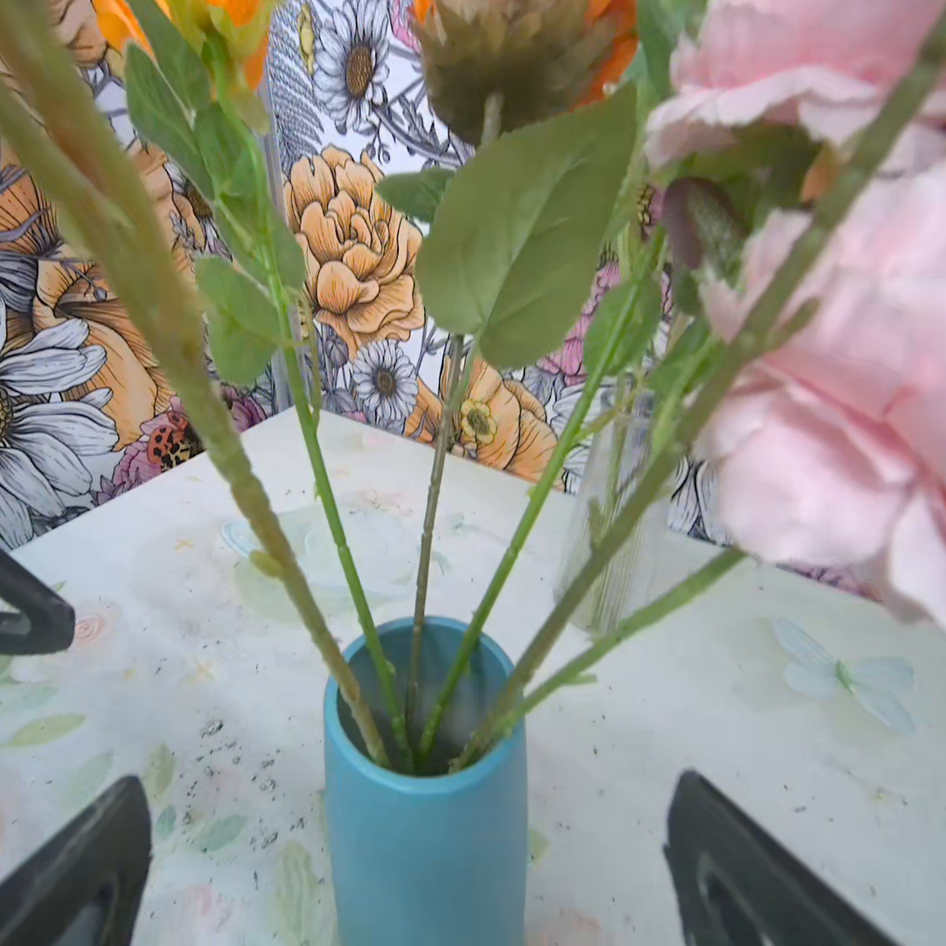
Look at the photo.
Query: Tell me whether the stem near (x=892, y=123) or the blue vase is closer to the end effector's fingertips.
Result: the blue vase
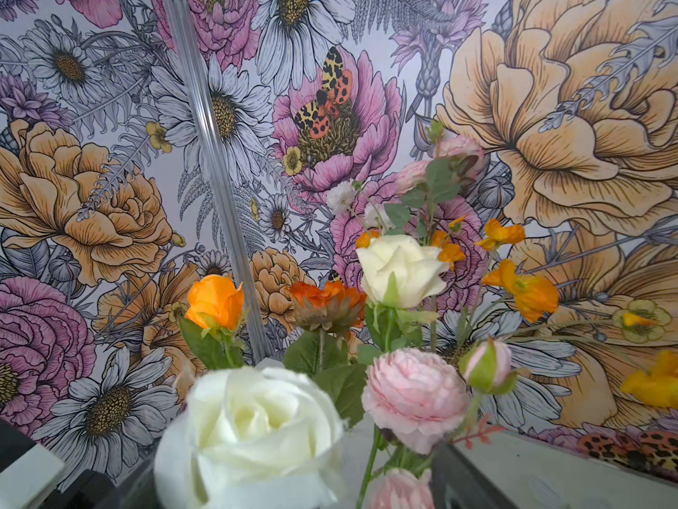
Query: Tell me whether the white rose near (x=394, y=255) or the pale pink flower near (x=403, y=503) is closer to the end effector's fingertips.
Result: the pale pink flower
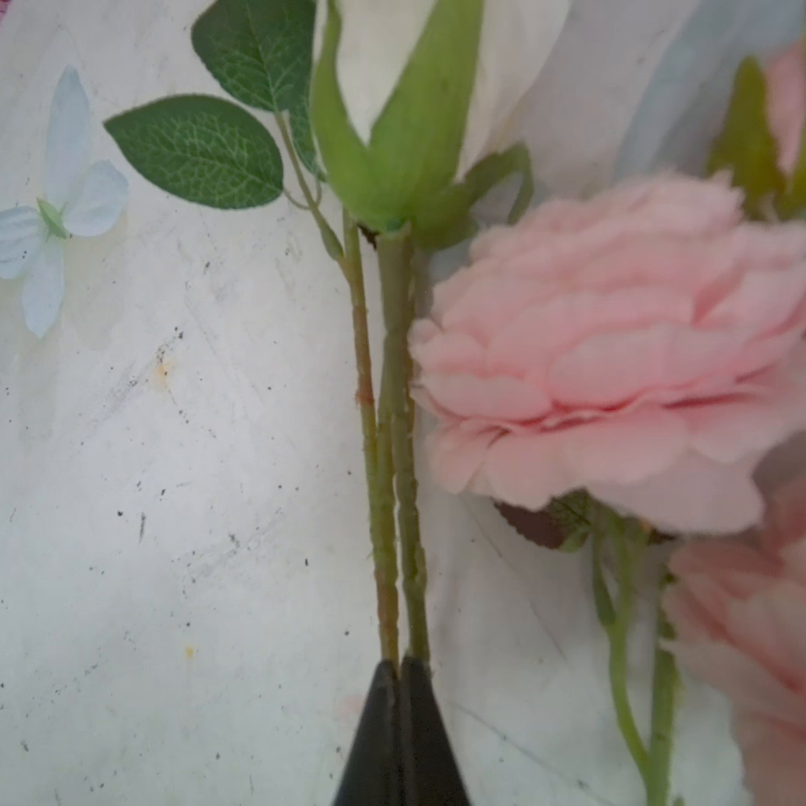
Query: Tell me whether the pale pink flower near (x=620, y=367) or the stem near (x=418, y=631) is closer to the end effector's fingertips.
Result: the stem
